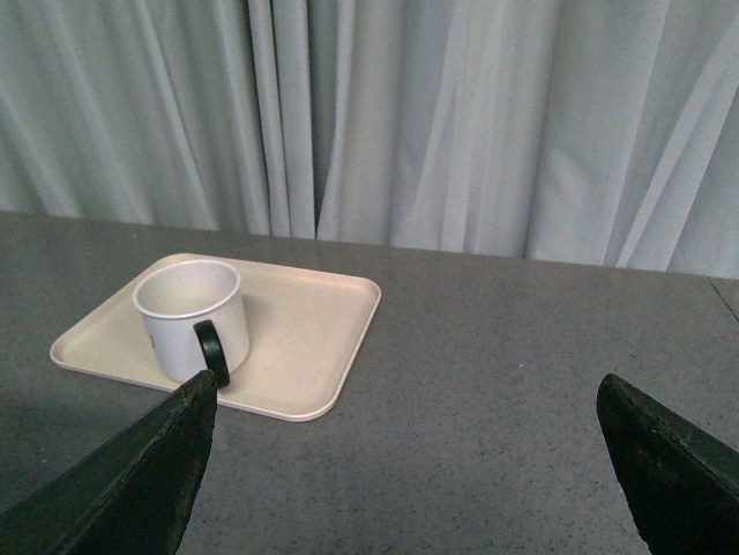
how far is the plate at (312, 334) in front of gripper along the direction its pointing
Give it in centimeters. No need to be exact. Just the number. 33
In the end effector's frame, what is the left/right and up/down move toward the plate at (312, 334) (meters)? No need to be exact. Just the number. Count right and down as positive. (-0.07, 0.23)
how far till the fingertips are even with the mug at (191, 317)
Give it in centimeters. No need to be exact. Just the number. 24
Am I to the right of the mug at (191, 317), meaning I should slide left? yes
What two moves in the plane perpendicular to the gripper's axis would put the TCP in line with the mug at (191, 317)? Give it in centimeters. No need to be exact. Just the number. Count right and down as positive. (-16, 15)
